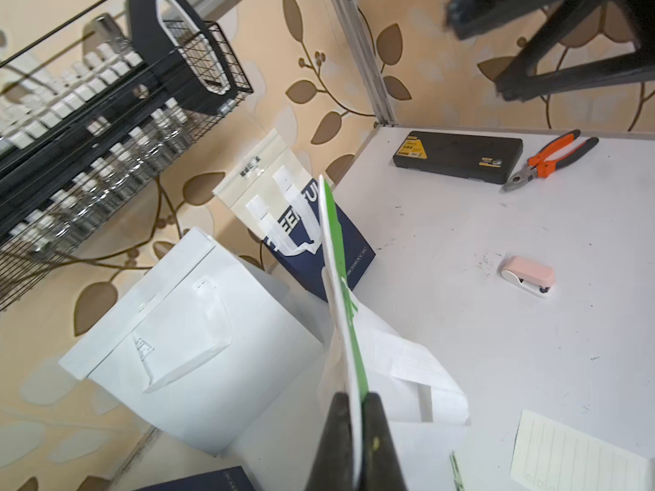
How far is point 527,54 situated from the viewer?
158 millimetres

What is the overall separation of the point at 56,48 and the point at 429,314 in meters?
0.602

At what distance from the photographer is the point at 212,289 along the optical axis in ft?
1.451

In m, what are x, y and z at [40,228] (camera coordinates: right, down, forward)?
(-0.283, -0.017, 0.333)

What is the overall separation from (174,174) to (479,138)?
0.564 m

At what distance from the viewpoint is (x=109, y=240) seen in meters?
0.513

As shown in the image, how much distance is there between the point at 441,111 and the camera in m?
0.728

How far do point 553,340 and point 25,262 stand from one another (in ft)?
1.927

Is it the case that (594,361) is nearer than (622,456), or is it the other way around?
(622,456)

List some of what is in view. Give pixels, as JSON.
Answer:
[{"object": "green-and-white bag", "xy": [335, 248]}]

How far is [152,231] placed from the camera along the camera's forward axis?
0.549 metres

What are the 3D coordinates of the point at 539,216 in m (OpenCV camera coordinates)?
(0.333, -0.043, 0.445)

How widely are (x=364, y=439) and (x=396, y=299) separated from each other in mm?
430

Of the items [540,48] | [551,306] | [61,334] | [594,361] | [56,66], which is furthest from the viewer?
[61,334]

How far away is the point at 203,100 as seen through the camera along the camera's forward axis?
1.305ft

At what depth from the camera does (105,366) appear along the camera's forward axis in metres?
0.427

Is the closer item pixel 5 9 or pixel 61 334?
pixel 5 9

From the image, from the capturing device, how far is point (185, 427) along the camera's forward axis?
18.39 inches
